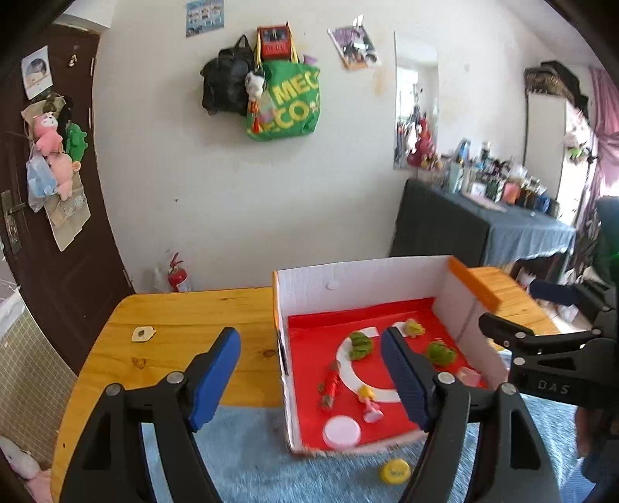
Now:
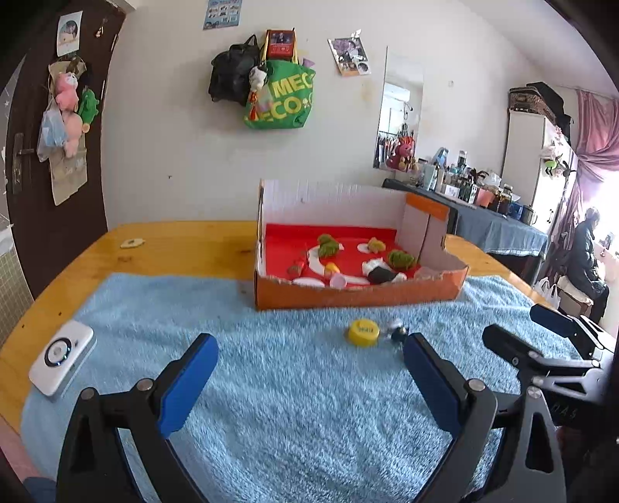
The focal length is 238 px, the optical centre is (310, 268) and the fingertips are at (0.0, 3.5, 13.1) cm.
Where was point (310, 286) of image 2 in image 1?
[344, 446]
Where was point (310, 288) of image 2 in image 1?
[344, 448]
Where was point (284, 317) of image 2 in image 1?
[320, 465]
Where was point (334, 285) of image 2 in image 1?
[369, 422]
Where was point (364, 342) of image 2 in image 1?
[396, 482]
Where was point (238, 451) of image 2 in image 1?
out of view
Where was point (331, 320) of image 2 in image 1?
[365, 461]
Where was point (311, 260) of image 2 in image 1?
[343, 369]
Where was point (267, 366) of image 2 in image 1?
out of view
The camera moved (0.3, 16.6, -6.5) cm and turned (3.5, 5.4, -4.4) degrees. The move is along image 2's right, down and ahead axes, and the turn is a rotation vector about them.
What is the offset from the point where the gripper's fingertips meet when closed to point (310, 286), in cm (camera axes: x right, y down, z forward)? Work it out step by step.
Same point in image 1: (344, 446)
Lens distortion: too large to triangulate
Depth ~ 22.4 cm
Right of the camera = (x - centre x) * depth / focal length = (310 - 310) * 22.4 / 238 = 0.0 cm
Down from the camera = (y - centre y) * depth / focal length = (286 - 268) * 22.4 / 238 = 1.7 cm
Offset = (right, down, depth) - fingertips = (0.0, 1.7, 22.4) - (0.0, 3.5, 13.1) = (0.0, -1.8, 9.3) cm
Between the fingers? no
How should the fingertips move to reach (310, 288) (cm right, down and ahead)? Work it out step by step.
Same point in image 1: (344, 448)
Lens distortion: too large to triangulate
Depth ~ 22.5 cm
Right of the camera = (x - centre x) * depth / focal length = (310 - 310) * 22.5 / 238 = 0.0 cm
Down from the camera = (y - centre y) * depth / focal length = (288 - 268) * 22.5 / 238 = 1.9 cm
Offset = (right, down, depth) - fingertips = (0.0, 1.9, 22.5) - (0.0, 3.5, 13.1) = (0.0, -1.6, 9.4) cm
Between the fingers? no
